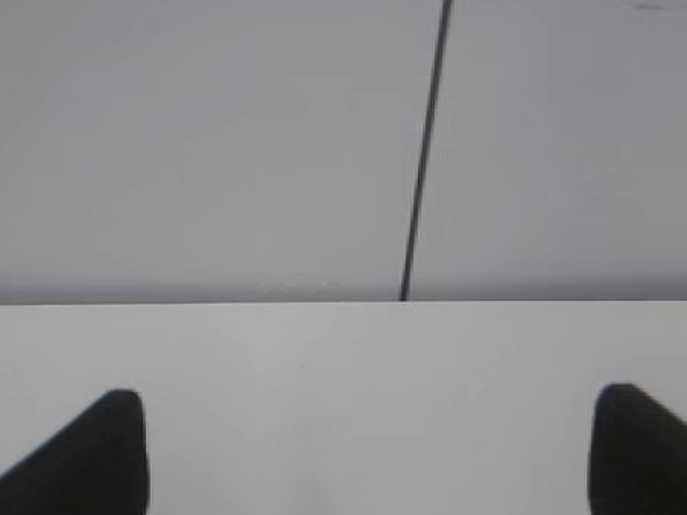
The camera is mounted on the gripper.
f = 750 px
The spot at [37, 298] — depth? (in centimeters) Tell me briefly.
Close to 59.2 cm.
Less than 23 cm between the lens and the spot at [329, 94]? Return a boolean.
false
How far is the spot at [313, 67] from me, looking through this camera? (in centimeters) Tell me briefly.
Around 48.5 cm.
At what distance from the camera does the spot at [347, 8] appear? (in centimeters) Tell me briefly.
Roughly 46.1 cm from the viewpoint.
